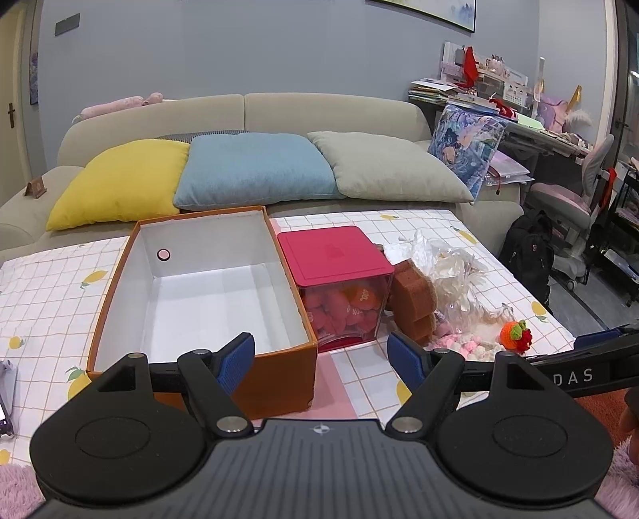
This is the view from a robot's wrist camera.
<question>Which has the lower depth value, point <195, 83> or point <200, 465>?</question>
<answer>Going with point <200, 465>.</answer>
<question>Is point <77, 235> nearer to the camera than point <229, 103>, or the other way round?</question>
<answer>Point <77, 235> is closer to the camera.</answer>
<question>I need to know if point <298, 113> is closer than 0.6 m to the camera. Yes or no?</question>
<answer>No.</answer>
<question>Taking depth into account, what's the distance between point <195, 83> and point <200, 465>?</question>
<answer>approx 1.591 m</answer>
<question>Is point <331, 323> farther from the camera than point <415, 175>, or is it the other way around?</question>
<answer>Point <415, 175> is the more distant one.</answer>
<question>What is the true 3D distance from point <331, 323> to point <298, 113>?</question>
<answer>Close to 1.199 m.</answer>
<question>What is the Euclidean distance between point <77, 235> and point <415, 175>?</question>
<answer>Approximately 0.938 m.</answer>
